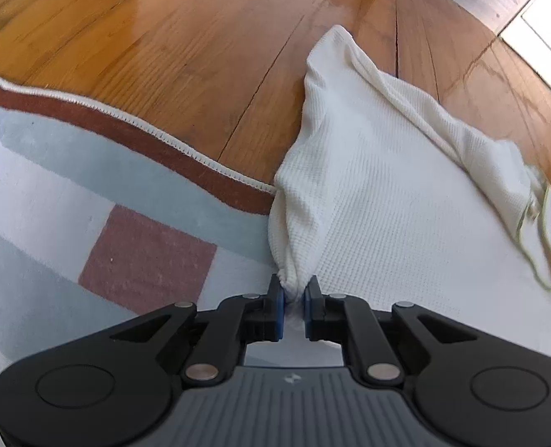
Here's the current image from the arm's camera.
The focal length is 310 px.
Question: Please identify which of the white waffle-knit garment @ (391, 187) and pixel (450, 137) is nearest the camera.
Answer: The white waffle-knit garment @ (391, 187)

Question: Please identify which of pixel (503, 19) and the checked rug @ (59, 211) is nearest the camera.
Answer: The checked rug @ (59, 211)

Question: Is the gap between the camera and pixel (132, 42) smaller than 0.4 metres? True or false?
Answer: True

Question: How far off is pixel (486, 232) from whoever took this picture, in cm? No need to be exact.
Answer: 22 centimetres

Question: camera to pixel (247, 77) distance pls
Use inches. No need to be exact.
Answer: 9 inches

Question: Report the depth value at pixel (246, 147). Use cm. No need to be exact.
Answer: 20 centimetres

